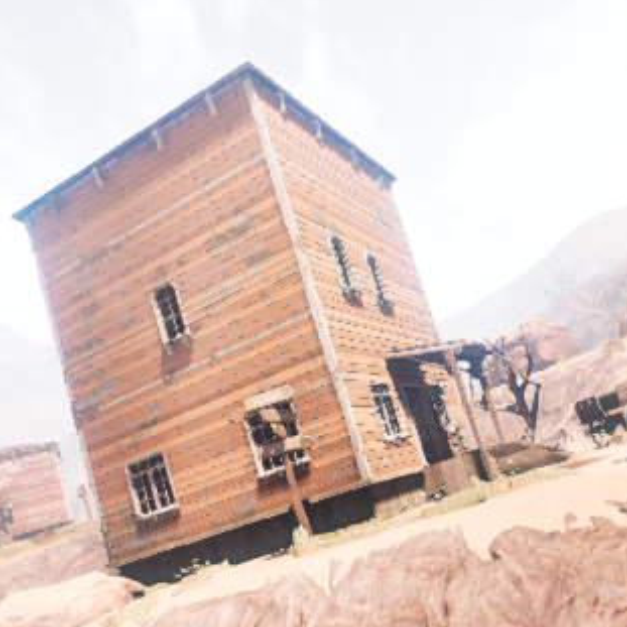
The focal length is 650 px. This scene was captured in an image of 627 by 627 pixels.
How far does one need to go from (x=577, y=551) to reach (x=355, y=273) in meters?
12.3

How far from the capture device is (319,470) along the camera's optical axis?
571 inches

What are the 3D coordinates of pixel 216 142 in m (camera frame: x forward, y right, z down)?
(17.08, -2.21, -4.05)

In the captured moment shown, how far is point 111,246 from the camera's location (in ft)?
60.9

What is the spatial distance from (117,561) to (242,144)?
1107cm

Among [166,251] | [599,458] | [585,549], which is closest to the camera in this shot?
[585,549]

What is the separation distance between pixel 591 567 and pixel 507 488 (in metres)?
5.25

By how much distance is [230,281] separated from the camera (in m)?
16.4

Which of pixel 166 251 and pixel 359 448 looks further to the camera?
pixel 166 251

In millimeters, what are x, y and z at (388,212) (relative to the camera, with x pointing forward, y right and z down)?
(22190, 2618, -3277)

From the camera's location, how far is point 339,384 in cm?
1448

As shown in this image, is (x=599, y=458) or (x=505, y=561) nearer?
(x=505, y=561)

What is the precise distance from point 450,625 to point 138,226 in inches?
559

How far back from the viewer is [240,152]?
1667 centimetres

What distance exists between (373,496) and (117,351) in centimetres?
816

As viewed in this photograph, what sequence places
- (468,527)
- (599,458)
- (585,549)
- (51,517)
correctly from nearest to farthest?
(585,549) → (468,527) → (599,458) → (51,517)

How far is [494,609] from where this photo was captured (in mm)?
6131

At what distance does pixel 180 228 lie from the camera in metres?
17.4

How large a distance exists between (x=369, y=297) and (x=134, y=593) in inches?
368

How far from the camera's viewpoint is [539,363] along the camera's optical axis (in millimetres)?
47429

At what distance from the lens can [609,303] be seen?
6460 cm

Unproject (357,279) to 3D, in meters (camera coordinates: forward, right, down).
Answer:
(17.69, 1.28, -0.85)
